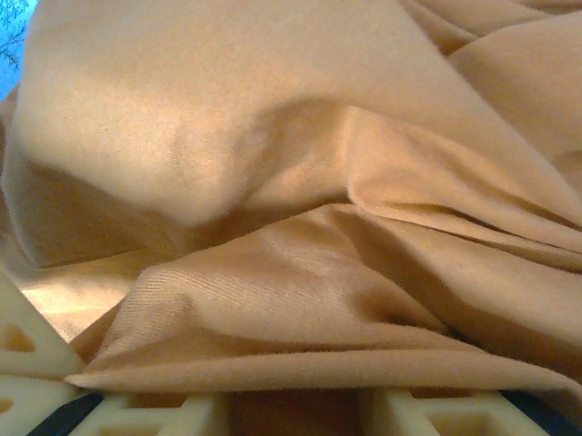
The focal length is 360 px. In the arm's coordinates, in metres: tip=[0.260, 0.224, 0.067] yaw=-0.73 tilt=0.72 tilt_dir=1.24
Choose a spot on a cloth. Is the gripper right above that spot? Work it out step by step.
Cloth: pixel (322, 193)
Spot straight below the gripper: (298, 352)
Error right in the picture ≈ 0.010 m
Error up in the picture ≈ 0.041 m
Picture right, in the arm's axes = (cos(yaw), sin(yaw)) = (cos(-0.73), sin(-0.73)) = (0.745, -0.667)
Picture up, in the arm's axes = (-sin(yaw), cos(yaw)) = (0.667, 0.745)
Move = error right · picture right + error up · picture up = 0.010 · (0.745, -0.667) + 0.041 · (0.667, 0.745) = (0.035, 0.024) m
New position = tip + move = (0.260, 0.224) + (0.035, 0.024) = (0.295, 0.248) m
Distance to move = √(0.035² + 0.024²) = 0.042 m
Lined up (within 0.02 m)? 0.042 ≥ 0.02, so no
